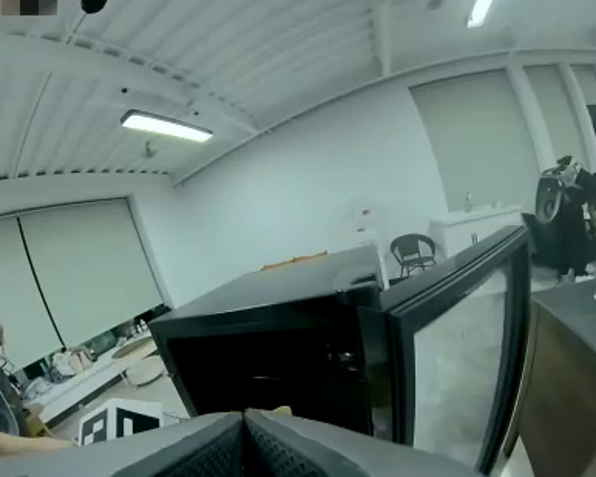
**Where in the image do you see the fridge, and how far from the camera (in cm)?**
x=264, y=354, 39 cm

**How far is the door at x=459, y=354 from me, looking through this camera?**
28 cm from the camera.

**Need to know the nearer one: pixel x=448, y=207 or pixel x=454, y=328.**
Closer: pixel x=454, y=328

